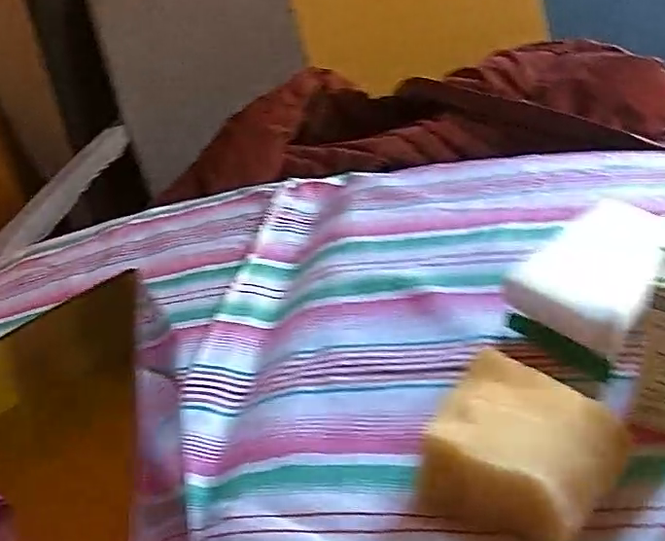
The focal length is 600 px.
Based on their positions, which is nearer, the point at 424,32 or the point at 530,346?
the point at 530,346

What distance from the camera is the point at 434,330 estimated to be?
0.303m

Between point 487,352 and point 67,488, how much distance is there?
0.226 metres

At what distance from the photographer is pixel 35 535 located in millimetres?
262

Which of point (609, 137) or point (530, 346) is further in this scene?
point (609, 137)

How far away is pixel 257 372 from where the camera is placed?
32.6cm

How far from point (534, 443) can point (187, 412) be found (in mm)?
185

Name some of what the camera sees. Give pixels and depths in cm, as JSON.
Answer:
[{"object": "tray", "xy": [40, 378], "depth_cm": 36.3}, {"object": "white-green sponge", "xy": [575, 290], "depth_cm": 24.7}]

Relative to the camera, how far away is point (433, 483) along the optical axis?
0.670ft

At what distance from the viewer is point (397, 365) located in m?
0.287

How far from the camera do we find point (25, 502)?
0.285m

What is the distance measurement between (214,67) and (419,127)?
0.571 meters

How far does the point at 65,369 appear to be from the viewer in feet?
1.195

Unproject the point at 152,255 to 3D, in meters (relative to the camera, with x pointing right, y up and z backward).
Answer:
(-0.147, 0.017, -0.483)

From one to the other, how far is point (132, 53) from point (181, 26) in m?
0.110

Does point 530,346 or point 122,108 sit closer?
point 530,346

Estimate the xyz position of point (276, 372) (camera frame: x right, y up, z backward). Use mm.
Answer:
(-29, -53, -309)

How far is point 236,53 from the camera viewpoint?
976 millimetres
